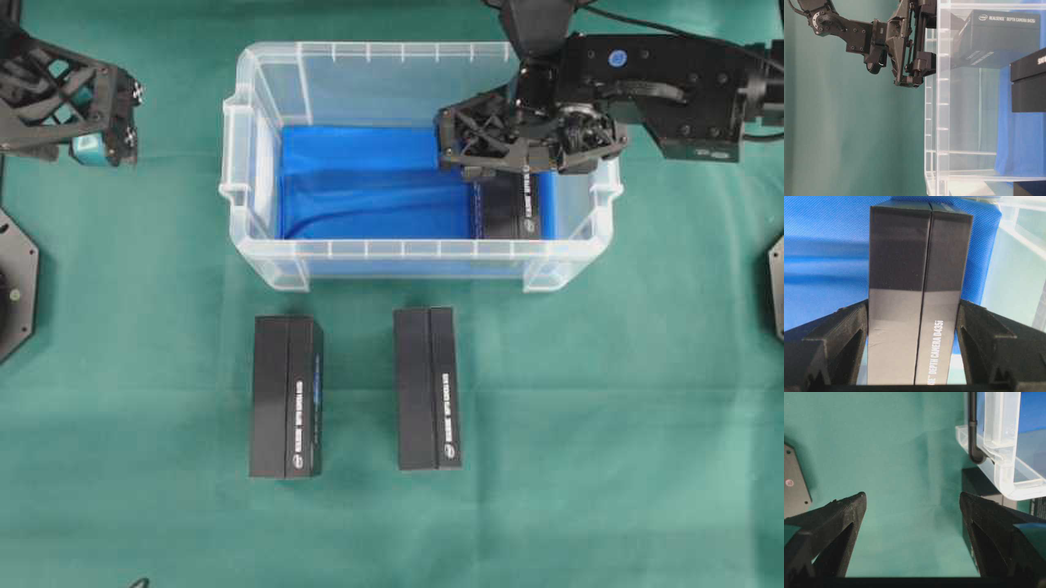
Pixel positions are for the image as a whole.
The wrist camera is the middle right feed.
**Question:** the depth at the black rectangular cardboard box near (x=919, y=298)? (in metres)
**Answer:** Approximately 0.141 m.

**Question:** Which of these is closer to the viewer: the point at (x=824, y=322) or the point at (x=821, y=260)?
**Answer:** The point at (x=824, y=322).

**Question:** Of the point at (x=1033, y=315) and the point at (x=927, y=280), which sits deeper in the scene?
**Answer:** The point at (x=1033, y=315).

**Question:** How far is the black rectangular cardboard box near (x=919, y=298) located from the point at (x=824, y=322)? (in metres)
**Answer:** Approximately 0.051 m.

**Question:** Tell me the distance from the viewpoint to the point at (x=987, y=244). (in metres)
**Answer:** Approximately 0.213 m.

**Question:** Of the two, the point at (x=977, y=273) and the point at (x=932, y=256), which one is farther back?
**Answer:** The point at (x=977, y=273).

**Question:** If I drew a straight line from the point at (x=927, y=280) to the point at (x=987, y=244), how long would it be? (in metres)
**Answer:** Approximately 0.098 m.

